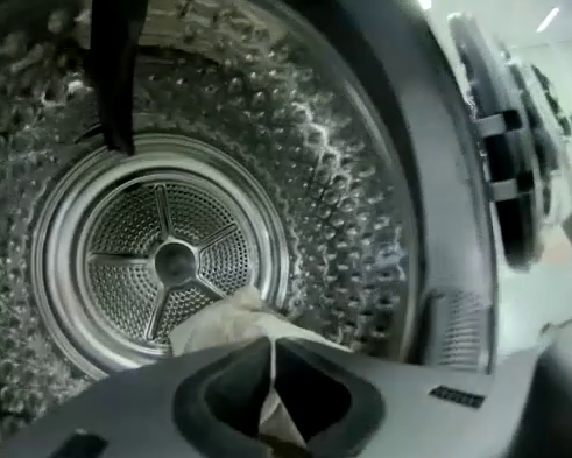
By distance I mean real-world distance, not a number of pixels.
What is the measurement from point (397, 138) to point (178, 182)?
16.73 inches

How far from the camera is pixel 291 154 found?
0.39 meters

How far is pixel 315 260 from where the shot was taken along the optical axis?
1.458ft

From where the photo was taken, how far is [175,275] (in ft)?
1.08

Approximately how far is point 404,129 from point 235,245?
41.1 centimetres

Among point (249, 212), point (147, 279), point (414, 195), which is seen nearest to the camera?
point (414, 195)

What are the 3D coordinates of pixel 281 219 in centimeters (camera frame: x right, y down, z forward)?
(-1.3, -2.7, 49.4)

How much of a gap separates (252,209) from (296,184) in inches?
5.26

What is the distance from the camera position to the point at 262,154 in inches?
16.66

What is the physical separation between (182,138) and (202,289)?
363mm

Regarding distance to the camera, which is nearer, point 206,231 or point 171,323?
point 171,323

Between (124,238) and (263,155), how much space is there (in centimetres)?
36.9

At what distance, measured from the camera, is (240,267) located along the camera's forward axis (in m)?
0.44

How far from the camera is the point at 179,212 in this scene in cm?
36.4

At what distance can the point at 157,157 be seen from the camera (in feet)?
1.08

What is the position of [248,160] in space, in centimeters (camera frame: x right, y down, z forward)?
(-9.4, -18.0, 44.2)

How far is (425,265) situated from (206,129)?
48.8cm

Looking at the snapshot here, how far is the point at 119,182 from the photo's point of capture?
27.6cm

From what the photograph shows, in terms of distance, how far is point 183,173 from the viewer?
375 millimetres

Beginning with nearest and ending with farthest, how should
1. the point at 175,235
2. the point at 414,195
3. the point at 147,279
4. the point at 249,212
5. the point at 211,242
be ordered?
1. the point at 414,195
2. the point at 147,279
3. the point at 175,235
4. the point at 211,242
5. the point at 249,212

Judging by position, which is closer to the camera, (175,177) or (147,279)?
(147,279)

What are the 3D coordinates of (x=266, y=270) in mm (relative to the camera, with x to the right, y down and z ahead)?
(-53, 114, 463)

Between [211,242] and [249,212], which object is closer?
[211,242]
